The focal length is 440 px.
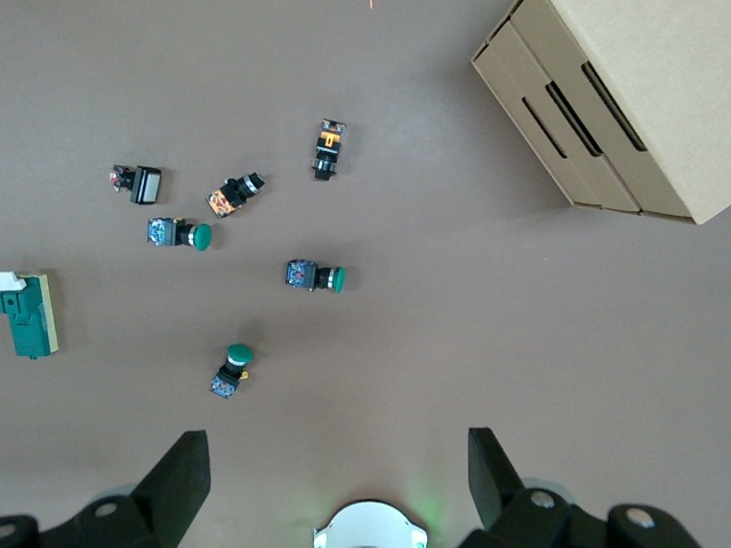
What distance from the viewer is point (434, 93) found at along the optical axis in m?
0.58

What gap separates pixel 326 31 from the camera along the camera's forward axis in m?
0.57

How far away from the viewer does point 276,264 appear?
0.64 meters

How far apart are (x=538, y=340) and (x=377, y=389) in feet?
0.83

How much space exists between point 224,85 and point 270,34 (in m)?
0.09

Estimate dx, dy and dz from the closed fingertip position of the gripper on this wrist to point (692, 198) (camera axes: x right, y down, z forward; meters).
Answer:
(0.279, -0.124, 0.198)

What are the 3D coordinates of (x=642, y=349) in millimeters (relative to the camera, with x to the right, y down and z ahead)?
(410, 111, 656)

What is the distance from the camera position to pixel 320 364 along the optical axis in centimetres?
67.3

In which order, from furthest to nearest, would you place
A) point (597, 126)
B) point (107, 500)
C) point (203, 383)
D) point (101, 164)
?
point (203, 383) → point (101, 164) → point (597, 126) → point (107, 500)

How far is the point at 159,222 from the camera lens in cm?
60.3

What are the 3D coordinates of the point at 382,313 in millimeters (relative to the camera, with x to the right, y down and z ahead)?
(20, 55, 653)

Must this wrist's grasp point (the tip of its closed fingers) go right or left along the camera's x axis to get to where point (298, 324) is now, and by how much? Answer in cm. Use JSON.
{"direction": "left", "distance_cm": 9.3}

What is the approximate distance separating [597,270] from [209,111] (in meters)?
0.59

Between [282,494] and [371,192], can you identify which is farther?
[282,494]

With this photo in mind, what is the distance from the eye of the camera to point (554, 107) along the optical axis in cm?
45.2

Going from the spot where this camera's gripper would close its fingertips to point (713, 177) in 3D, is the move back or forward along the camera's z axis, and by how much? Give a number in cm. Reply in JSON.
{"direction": "forward", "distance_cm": 19.4}

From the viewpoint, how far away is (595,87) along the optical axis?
1.187 feet

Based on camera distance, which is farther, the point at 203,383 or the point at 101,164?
the point at 203,383

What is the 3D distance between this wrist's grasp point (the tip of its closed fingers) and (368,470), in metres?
0.60

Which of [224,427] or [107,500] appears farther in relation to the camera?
[224,427]

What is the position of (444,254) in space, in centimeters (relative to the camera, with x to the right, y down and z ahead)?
(10.9, -3.1, 63.1)

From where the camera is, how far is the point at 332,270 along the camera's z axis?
620 millimetres

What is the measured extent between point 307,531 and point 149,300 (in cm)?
46.1

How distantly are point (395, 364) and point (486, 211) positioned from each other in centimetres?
26.1

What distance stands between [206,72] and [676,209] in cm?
56.6

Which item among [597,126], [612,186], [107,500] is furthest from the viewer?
[612,186]

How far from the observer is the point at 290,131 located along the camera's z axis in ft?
1.96
